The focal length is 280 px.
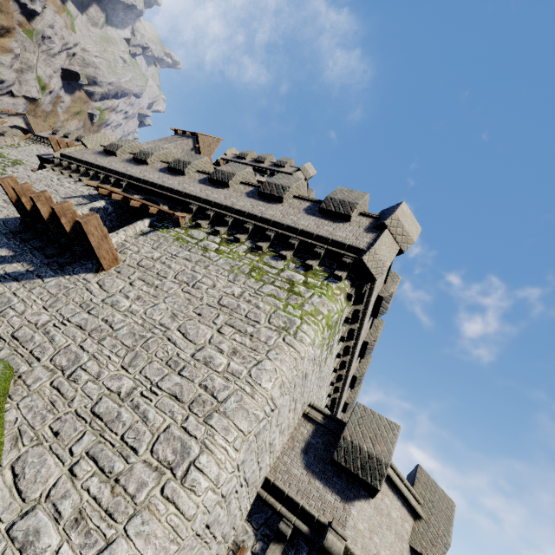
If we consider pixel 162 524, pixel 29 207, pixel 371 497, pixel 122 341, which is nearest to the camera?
pixel 162 524

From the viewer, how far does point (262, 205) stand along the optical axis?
11.6 meters

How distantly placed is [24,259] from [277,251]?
28.1 ft

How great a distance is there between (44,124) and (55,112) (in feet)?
117

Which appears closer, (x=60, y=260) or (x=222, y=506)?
(x=222, y=506)

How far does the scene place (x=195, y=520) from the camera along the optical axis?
15.0 ft

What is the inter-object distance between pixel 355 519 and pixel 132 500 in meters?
5.80

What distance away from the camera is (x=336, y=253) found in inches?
357

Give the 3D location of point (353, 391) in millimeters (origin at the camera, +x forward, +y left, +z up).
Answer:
(17672, -4832, -7262)

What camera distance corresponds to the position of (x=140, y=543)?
13.3 ft

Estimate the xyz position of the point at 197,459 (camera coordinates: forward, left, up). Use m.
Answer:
(4.86, 1.40, -3.18)

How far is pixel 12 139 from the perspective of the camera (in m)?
35.5

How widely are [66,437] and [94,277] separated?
16.3ft

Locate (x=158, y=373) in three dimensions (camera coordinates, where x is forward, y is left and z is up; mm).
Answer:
(6102, 2622, -2107)

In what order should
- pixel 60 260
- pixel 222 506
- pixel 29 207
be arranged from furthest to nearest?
pixel 29 207 > pixel 60 260 > pixel 222 506

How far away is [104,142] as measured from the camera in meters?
19.0

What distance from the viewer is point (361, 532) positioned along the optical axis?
23.4 ft

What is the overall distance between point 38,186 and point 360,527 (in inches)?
778

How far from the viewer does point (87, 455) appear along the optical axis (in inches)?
191

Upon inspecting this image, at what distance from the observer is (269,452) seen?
6984 millimetres

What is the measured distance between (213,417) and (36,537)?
2.85 metres

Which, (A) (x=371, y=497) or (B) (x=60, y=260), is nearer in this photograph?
(A) (x=371, y=497)

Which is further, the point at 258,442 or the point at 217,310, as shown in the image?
the point at 217,310
